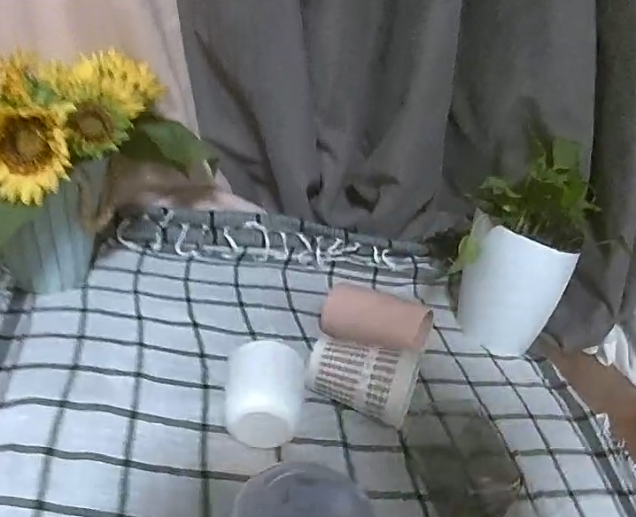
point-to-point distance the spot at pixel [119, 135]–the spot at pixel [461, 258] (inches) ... 14.8
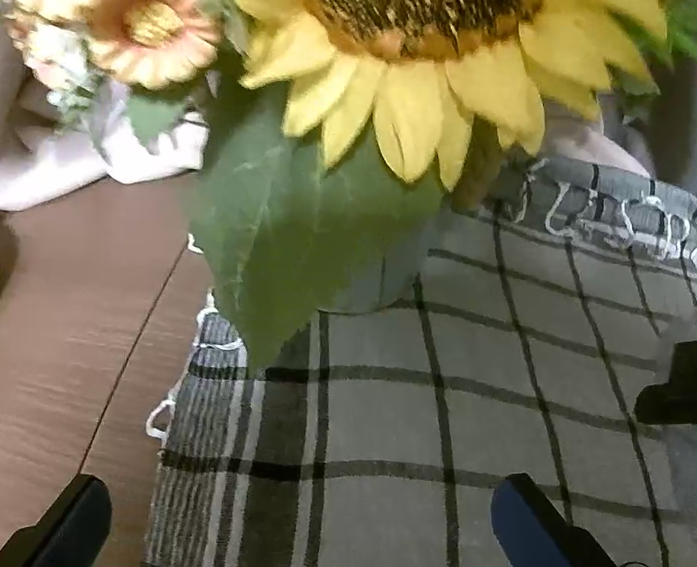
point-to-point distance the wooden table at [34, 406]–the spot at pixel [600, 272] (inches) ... 15.2
